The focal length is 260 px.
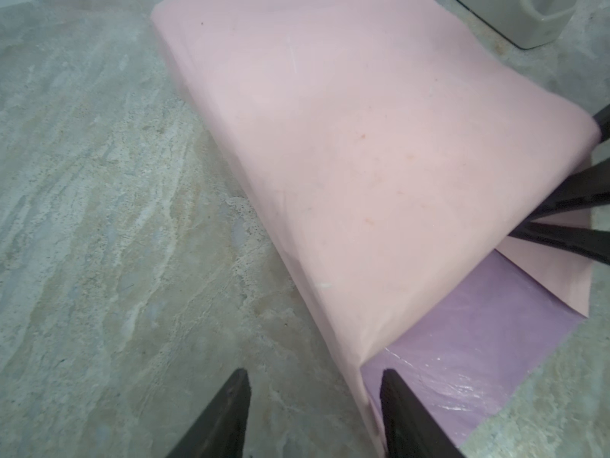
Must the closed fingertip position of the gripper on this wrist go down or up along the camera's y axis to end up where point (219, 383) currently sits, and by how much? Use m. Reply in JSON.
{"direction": "down", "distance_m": 0.027}

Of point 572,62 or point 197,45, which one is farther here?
point 572,62

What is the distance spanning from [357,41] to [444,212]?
97 mm

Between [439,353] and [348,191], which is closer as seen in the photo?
[348,191]

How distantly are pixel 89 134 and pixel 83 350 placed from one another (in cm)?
16.5

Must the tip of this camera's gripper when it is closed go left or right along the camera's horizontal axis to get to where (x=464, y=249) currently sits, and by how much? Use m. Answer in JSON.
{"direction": "right", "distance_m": 0.053}

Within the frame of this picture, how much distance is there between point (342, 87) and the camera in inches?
4.77

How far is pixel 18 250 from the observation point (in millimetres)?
183

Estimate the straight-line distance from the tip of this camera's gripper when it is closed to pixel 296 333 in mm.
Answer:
59

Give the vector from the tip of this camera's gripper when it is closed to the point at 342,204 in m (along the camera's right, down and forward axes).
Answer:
(0.010, -0.062, 0.003)

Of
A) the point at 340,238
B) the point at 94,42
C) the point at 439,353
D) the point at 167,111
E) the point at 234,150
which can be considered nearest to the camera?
the point at 340,238

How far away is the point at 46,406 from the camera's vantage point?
0.143 m

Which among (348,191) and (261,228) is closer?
(348,191)

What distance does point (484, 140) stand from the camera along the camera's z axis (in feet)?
0.348

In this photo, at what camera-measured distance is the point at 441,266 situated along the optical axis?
8.6cm

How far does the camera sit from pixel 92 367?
150 mm

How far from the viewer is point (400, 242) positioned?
0.089m

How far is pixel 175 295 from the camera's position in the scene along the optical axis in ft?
0.541

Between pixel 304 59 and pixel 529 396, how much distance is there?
0.669 feet

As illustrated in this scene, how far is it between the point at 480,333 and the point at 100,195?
10.75 inches

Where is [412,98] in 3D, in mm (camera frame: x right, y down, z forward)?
(50, -56, 118)

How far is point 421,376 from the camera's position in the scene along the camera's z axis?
0.451ft

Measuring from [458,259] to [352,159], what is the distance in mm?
53

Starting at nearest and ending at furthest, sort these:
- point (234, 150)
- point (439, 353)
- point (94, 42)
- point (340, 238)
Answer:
point (340, 238) < point (234, 150) < point (439, 353) < point (94, 42)

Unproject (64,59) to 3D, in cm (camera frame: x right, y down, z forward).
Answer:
(-23.5, -15.5, 26.7)

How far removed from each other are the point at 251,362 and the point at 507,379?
14.3 cm

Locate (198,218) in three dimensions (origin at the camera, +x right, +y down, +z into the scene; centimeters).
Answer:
(-7.5, -0.7, 18.7)
